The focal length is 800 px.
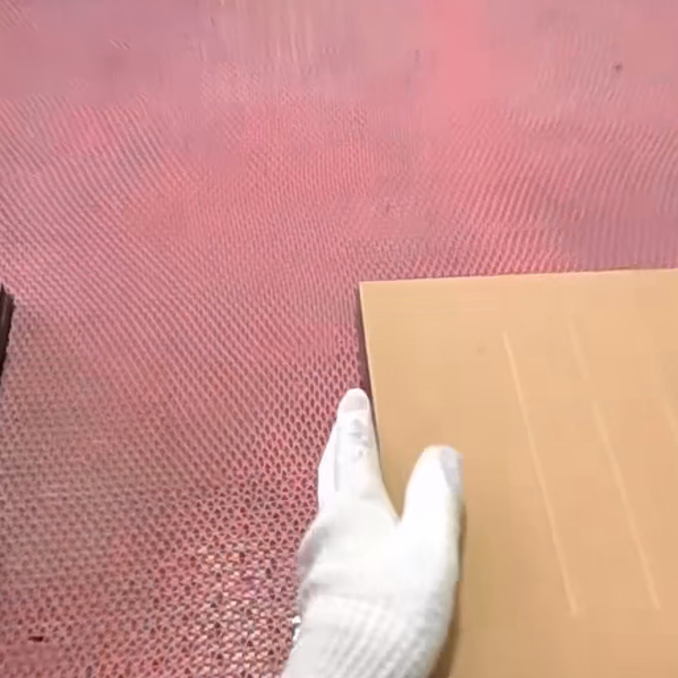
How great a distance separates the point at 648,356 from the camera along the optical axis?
46.3cm

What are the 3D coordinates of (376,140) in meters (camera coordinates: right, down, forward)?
(0.031, -0.164, 0.656)

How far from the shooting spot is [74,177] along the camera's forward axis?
0.598 meters

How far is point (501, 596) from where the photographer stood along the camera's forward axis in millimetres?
384

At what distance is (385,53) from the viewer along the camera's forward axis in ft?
2.367

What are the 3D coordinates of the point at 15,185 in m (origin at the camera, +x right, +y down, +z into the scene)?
(-0.236, -0.112, 0.574)

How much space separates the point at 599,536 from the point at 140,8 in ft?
2.007

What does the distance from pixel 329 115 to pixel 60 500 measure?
38.2 centimetres

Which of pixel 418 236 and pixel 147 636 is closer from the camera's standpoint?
pixel 147 636

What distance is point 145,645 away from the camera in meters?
0.433

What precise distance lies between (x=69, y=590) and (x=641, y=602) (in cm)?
30.3

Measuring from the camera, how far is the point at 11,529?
0.461m

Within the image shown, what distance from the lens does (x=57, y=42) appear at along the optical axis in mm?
694

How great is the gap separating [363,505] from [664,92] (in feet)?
1.697

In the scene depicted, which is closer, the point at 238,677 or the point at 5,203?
the point at 238,677

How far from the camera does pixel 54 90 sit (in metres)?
0.648

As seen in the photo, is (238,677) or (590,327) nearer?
(238,677)

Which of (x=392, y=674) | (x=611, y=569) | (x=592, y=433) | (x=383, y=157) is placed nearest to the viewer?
(x=392, y=674)

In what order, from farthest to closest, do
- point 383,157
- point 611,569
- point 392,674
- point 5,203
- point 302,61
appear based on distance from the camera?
point 302,61
point 383,157
point 5,203
point 611,569
point 392,674

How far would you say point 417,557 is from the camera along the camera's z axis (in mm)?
347

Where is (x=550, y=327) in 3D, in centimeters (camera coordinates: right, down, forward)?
(12.4, -0.7, 47.1)

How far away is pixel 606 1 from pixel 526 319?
0.446 metres

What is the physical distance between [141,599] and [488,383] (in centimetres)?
23.0
